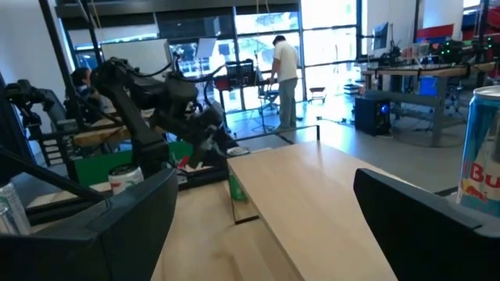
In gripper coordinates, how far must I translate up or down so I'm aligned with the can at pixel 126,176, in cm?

down 16.6 cm

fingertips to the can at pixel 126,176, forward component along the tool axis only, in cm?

around 30.7 cm

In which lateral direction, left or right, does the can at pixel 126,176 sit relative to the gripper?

left

